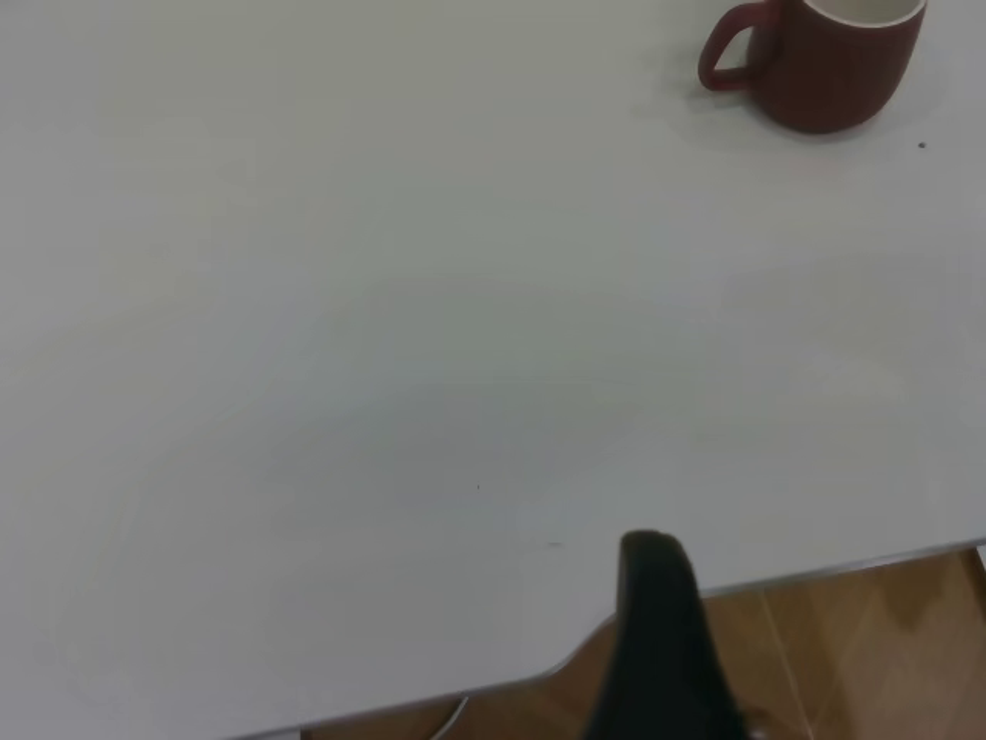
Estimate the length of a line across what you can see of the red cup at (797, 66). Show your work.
True size ≈ 11.8 cm
Opposite edges: (698, 66), (906, 66)
Size in the image = 906 − 698 = 208 px
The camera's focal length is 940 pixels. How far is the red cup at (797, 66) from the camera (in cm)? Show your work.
Distance = focal length × true size ÷ size in the image = 940 × 11.8 ÷ 208 = 53.3 cm
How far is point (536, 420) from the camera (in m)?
0.51
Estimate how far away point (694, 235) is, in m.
0.56
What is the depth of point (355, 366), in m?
0.53
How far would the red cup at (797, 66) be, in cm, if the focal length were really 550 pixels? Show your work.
Distance = focal length × true size ÷ size in the image = 550 × 11.8 ÷ 208 = 31.2 cm
